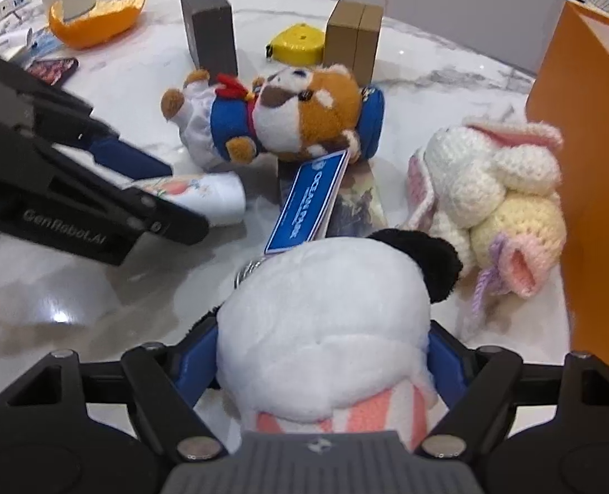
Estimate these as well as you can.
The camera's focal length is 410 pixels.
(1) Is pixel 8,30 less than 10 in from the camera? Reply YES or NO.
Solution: NO
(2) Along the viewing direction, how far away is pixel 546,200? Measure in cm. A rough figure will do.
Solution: 18 cm
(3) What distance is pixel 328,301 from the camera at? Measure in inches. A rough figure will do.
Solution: 4 in
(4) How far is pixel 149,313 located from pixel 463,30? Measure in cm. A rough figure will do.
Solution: 138 cm
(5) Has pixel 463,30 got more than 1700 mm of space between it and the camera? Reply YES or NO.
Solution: NO
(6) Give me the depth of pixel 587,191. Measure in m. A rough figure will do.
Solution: 0.22 m
